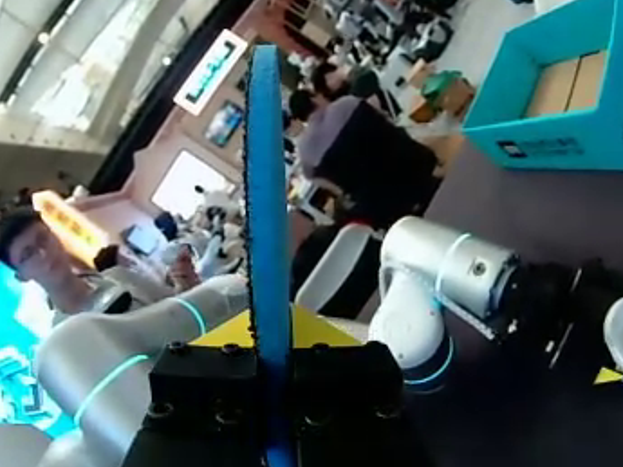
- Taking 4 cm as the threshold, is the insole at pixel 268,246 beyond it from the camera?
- yes
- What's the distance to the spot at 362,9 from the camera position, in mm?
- Estimated at 4070 mm.
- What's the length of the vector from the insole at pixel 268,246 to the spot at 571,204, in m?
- Looks like 0.638 m.
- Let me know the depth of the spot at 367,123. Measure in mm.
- 1828 mm, roughly.
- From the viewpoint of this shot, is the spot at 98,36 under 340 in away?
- yes
